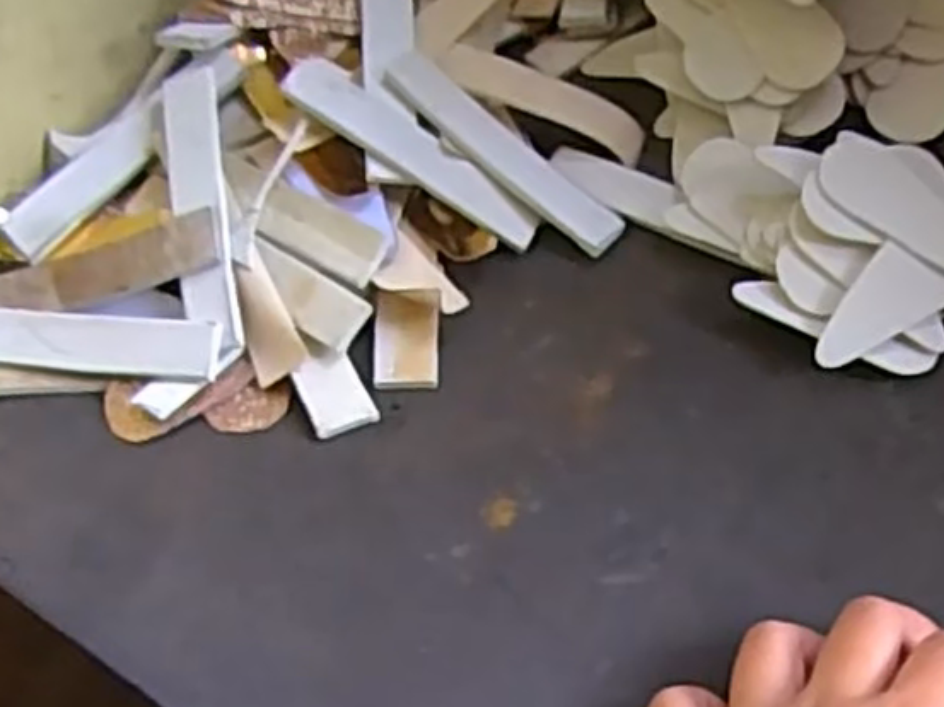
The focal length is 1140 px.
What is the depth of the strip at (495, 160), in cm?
43.1
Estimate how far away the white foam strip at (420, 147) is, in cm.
43.1
